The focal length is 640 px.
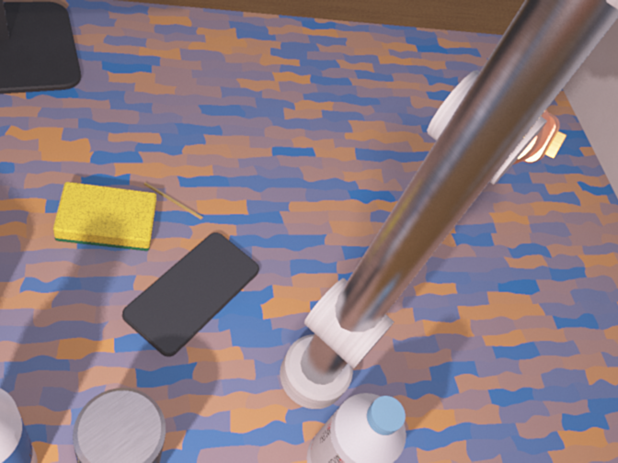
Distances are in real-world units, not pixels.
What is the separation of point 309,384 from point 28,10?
0.655 meters

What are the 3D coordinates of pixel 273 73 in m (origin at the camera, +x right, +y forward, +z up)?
(-0.053, 0.959, 0.238)

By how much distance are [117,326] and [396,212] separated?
0.368m

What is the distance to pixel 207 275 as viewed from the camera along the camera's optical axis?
29.00 inches

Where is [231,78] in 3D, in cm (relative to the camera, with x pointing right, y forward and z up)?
(-11.3, 93.2, 22.3)

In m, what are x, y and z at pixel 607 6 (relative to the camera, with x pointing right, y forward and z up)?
(0.141, 0.306, 0.107)

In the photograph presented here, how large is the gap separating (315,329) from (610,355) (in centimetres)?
45.2

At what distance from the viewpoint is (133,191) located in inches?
29.71

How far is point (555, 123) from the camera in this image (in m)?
0.575

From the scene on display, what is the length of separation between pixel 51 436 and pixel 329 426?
10.52 inches

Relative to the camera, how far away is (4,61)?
835 mm

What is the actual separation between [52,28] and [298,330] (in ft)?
1.798

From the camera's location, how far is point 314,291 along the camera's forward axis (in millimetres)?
769

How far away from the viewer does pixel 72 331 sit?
2.201ft

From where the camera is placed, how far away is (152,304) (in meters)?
0.700

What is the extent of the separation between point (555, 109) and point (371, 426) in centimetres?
73.7

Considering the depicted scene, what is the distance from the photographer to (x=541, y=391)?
0.769 meters

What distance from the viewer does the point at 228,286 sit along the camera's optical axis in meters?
0.735
